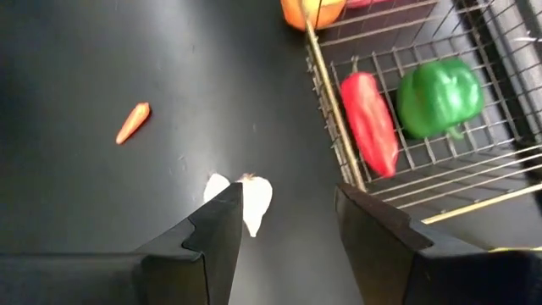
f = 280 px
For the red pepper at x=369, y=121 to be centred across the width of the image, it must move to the left.
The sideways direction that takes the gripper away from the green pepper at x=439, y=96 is left.
